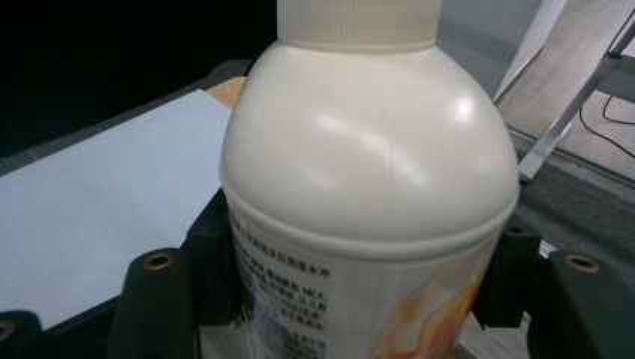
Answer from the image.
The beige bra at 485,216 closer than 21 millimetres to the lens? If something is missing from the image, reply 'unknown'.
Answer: unknown
In this picture, how far from the camera is pixel 163,154? (in millimetres) Number only.
Answer: 368
Find the cream pump bottle and give the pixel. If something is missing from the image, reply 'unknown'.
Answer: 367,186
Measure pixel 156,243 to pixel 587,141, straight line. (in millimetres) Number only.
Answer: 1709
